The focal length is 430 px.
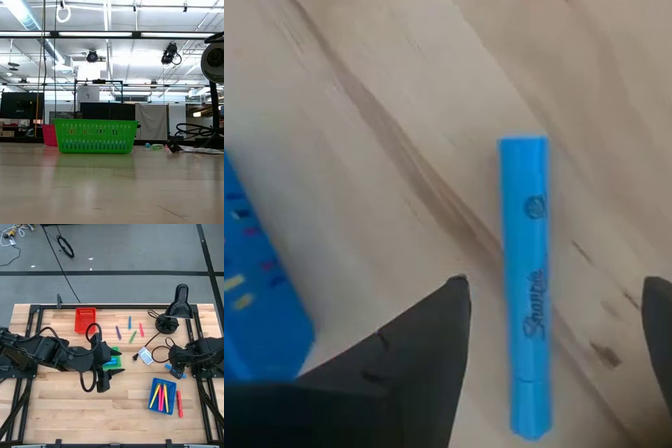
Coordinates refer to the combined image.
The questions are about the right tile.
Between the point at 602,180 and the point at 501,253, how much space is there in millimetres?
49

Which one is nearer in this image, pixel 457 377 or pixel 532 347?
pixel 457 377

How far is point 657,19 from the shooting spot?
0.466 ft

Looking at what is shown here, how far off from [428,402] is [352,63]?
0.13 meters

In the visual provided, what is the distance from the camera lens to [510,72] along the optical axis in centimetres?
15.6

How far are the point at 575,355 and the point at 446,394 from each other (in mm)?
104

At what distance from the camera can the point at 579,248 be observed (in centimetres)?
16.2

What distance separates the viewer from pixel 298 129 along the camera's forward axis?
0.17m

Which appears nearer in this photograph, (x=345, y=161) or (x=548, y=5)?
(x=548, y=5)

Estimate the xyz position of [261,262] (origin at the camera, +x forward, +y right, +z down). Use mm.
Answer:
(170, -68, 14)

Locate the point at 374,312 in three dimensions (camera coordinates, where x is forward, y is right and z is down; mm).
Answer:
(183, -29, 36)

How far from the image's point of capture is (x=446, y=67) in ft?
0.52

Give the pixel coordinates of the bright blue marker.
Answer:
(525, 286)

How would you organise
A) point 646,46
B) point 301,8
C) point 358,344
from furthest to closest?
point 301,8 → point 646,46 → point 358,344

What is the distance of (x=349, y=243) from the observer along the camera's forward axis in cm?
17.9

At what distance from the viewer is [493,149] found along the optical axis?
0.16m

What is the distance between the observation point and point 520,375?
161 mm

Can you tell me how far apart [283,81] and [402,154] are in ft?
0.17
